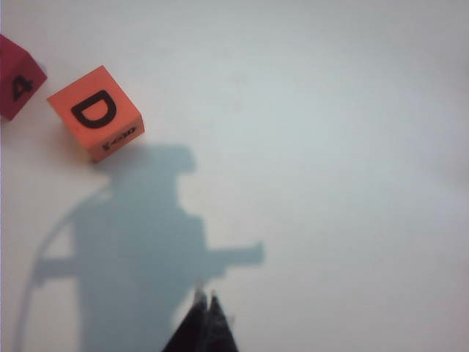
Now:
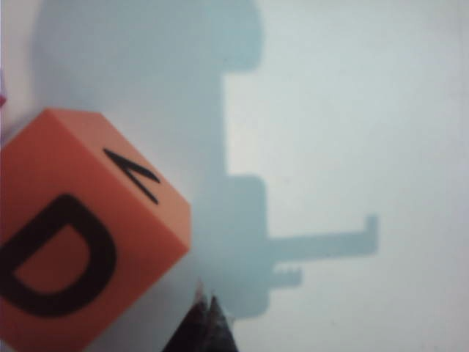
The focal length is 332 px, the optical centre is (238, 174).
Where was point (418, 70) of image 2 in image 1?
[216, 74]
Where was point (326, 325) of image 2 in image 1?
[196, 194]
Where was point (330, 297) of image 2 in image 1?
[195, 179]
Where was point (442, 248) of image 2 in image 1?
[248, 152]
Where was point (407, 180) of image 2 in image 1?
[222, 121]
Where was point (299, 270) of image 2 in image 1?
[177, 167]
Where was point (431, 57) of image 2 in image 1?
[220, 69]
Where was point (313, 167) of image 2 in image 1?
[175, 118]
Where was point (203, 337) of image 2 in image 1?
on the gripper
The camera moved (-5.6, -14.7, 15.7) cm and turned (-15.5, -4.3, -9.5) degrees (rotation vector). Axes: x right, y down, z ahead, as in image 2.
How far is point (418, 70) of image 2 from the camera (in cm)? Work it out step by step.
Match in image 1: (216, 74)
Lens distortion: small
Without the rotation = (216, 74) rotated by (15.5, 4.3, 9.5) degrees = (267, -36)
Disparity in x = 267 - 418 = -151 px
Pixels from centre = 267 - 238 = 29 px
Depth = (focal length * move right - pixels from centre * move ahead) / disparity = (332 * (-5.6) - 29 * 15.7) / (-151) = (-1859.2 - 455.3) / (-151) = -2314.5 / (-151) = 15.3 cm
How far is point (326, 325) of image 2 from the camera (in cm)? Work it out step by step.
Match in image 1: (196, 194)
Lens distortion: small
Without the rotation = (196, 194) rotated by (15.5, 4.3, 9.5) degrees = (225, 98)
Disparity in y = 98 - 325 = -227 px
Pixels from centre = 98 - 174 = -76 px
Depth = (focal length * move down - pixels from centre * move ahead) / disparity = (332 * (-14.7) - (-76) * 15.7) / (-227) = (-4880.4 - (-1193.2)) / (-227) = -3687.2 / (-227) = 16.2 cm
